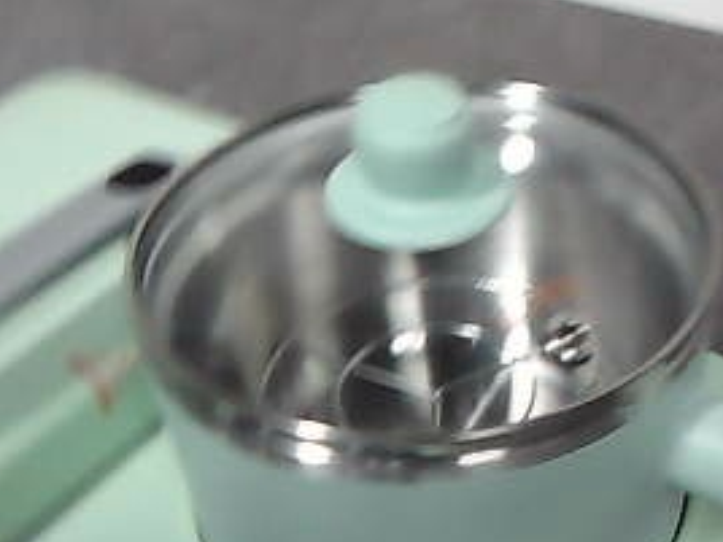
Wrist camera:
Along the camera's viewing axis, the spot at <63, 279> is 39.2 cm out.
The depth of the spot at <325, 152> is 37.0 cm.
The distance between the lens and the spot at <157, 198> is 34.7 cm.
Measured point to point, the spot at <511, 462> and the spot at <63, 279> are 17.7 cm apart.
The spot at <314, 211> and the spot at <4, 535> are 13.2 cm apart.
